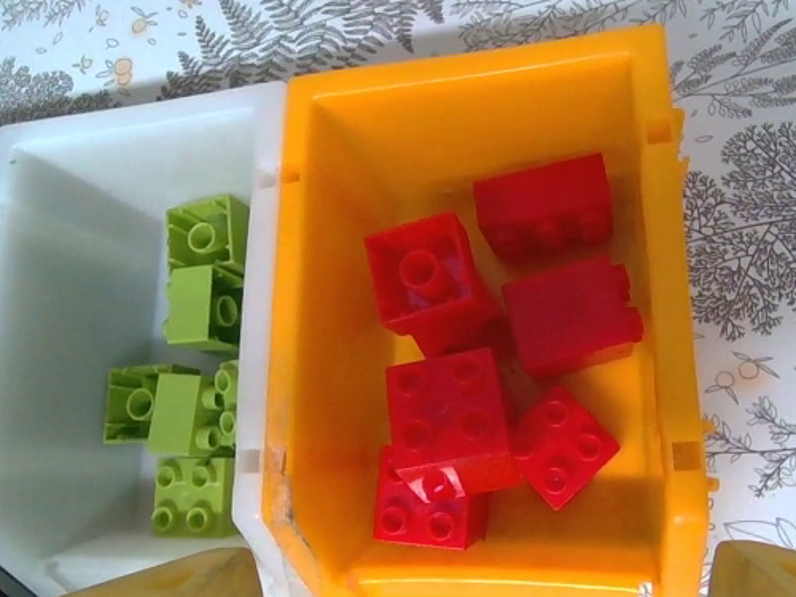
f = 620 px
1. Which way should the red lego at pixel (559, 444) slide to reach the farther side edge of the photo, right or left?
left
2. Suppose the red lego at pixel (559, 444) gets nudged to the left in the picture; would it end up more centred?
yes
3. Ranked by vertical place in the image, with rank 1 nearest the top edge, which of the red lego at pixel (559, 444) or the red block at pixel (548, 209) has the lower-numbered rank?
the red block
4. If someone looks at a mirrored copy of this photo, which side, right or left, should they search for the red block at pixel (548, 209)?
left
